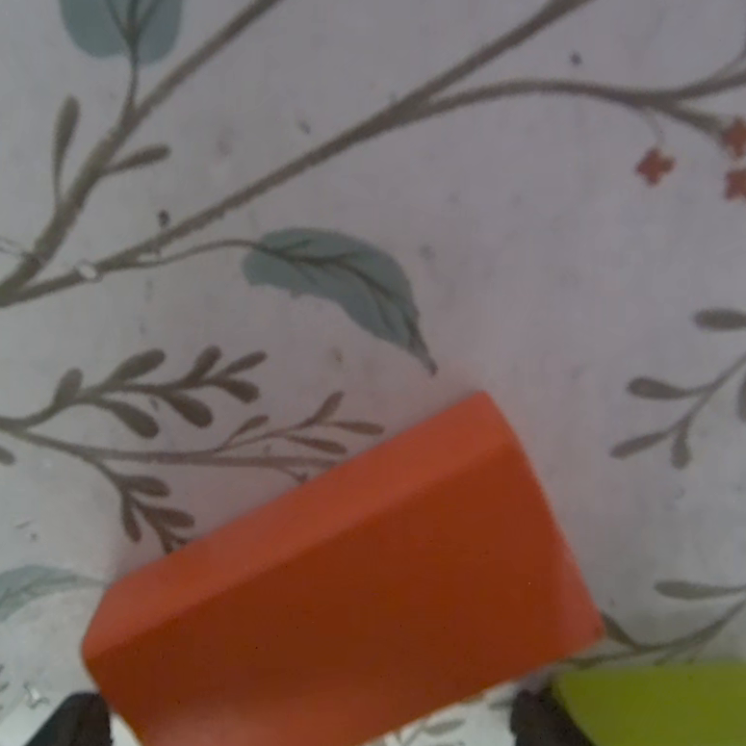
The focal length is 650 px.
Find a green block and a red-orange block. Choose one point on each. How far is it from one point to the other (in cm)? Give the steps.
Green block: at (699, 732), depth: about 8.9 cm
Red-orange block: at (391, 587), depth: about 7.8 cm
Gap across the image: about 4.9 cm
Depth gap = 8.9 - 7.8 = 1.1 cm
Total distance = sqrt(gap across the image^2 + depth gap^2) = sqrt(4.9^2 + 1.1^2) = 5.0 cm
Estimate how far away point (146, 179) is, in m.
0.079
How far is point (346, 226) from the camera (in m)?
0.081
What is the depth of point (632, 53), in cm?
7.5
